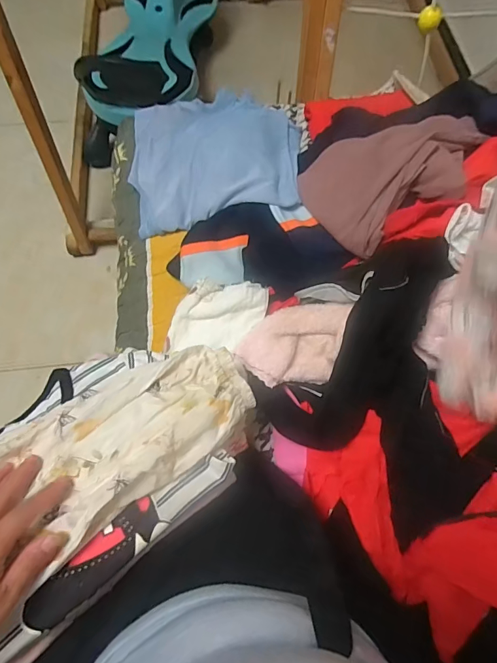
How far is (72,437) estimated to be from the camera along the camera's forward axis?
0.418 meters

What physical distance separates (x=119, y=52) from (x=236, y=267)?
2.907 feet

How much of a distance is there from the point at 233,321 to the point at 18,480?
0.308 m

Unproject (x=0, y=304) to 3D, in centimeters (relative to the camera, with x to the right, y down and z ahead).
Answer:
(-63.0, -6.9, 105.0)

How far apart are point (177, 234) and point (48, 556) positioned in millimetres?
448

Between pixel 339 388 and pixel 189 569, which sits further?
pixel 339 388

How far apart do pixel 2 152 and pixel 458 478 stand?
1.468 metres

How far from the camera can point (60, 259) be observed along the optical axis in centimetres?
109.5

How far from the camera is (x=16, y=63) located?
29.92 inches

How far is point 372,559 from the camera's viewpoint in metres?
0.467

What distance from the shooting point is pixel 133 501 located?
0.393m

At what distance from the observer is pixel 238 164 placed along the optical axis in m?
0.620

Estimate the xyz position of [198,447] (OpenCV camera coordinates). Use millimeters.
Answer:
(-50, 115, 409)

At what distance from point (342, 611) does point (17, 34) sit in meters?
1.570

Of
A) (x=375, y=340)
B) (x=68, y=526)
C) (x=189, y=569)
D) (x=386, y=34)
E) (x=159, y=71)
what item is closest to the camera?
(x=68, y=526)

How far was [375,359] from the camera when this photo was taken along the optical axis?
49.7 cm

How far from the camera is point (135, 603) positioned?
391mm

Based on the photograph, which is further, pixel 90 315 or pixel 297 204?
pixel 90 315

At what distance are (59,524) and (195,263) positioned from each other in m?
0.358

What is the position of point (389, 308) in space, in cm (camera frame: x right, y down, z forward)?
(16.8, -2.7, 49.0)

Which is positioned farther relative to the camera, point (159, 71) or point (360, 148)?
point (159, 71)

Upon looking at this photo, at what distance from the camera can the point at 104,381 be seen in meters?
0.465

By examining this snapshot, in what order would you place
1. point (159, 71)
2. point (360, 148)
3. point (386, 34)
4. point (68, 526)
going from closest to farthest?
1. point (68, 526)
2. point (360, 148)
3. point (159, 71)
4. point (386, 34)
